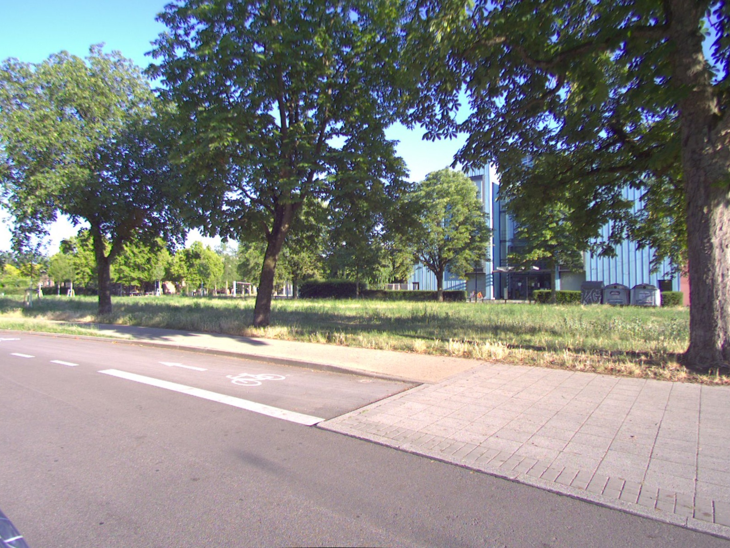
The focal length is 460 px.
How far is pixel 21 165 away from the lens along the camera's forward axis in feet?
52.0

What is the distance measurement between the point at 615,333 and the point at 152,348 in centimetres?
1134

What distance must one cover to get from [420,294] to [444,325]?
1219 inches

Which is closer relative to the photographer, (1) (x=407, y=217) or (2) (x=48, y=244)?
(1) (x=407, y=217)

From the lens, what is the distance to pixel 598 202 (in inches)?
510

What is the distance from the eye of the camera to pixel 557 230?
30329 millimetres

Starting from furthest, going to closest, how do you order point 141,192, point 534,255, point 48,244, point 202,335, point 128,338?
point 534,255
point 48,244
point 141,192
point 202,335
point 128,338

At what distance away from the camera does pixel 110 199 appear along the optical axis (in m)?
14.9

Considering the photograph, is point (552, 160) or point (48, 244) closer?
point (552, 160)

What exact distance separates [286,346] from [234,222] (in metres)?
4.68

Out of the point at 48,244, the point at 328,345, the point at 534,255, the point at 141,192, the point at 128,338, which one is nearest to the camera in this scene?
the point at 328,345

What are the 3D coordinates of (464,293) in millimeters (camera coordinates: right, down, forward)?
(9178, 1770, 42748)

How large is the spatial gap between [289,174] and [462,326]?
674 centimetres

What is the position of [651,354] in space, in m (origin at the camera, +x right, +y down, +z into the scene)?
(4.45, 1.22, 7.38)

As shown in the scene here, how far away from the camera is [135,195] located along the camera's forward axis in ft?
59.2

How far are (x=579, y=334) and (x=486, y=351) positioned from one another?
4239 millimetres

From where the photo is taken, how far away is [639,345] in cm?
880

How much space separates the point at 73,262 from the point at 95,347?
7672 cm

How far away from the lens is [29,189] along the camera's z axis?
16.3m

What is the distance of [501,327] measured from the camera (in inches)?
519

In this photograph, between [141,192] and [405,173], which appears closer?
[405,173]

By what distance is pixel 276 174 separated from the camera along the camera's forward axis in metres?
10.8

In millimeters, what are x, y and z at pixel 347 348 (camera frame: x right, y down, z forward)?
(-382, 1519, 9582)
